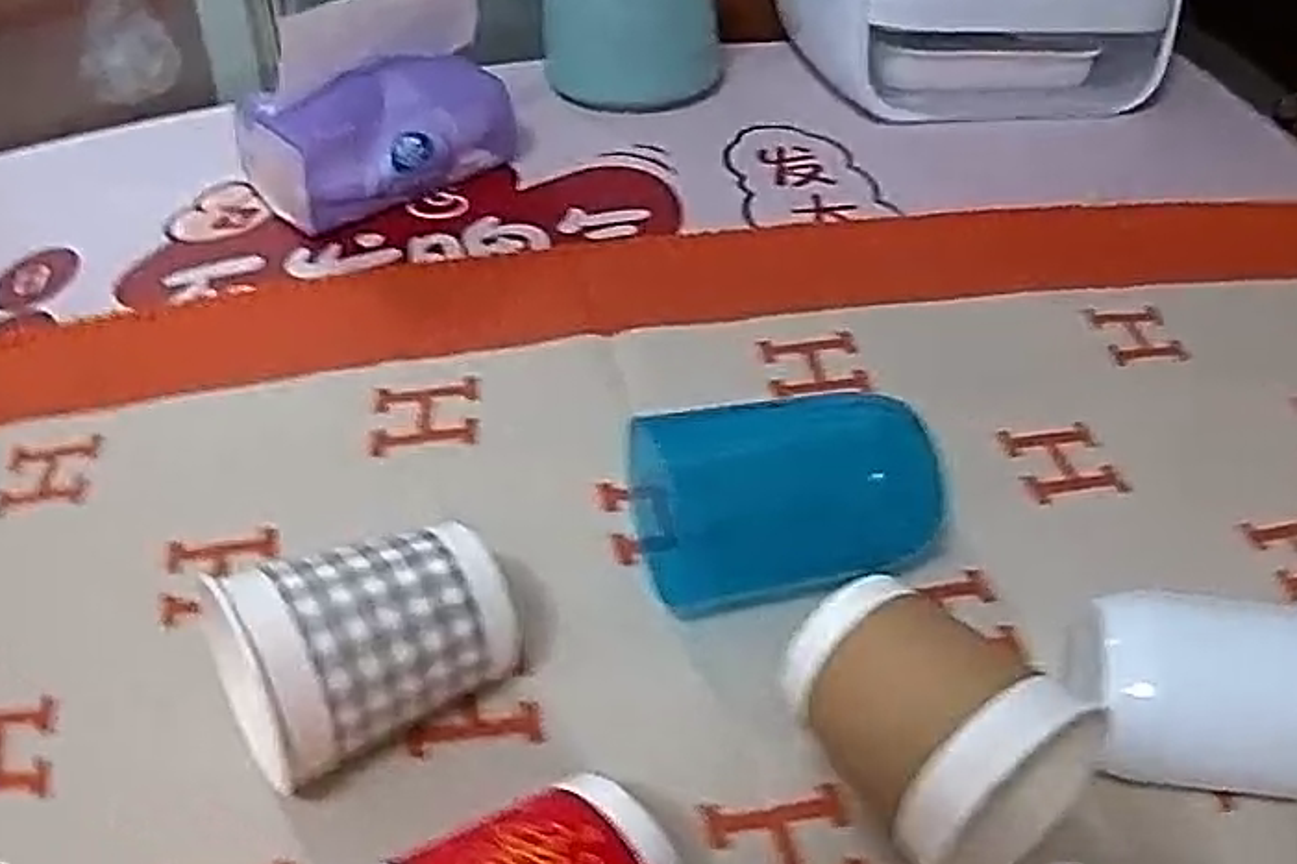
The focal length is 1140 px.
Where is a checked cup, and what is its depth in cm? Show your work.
Location: (367, 654)
Edge pixels: (331, 550), (409, 733)
Size in the image = √((409 − 331)² + (733 − 550)²) = 199 px
Actual size ≈ 6.1 cm
Depth = focal length × actual size / size in the image = 1140 × 6.1 / 199 = 34.9 cm
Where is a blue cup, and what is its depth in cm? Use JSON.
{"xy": [783, 496], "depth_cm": 36.8}
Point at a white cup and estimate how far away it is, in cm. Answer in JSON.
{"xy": [1227, 691], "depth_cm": 29.8}
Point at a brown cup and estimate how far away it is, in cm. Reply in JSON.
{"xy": [940, 737], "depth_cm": 28.8}
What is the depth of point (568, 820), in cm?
28.6
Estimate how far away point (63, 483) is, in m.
0.477
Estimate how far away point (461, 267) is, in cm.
56.3
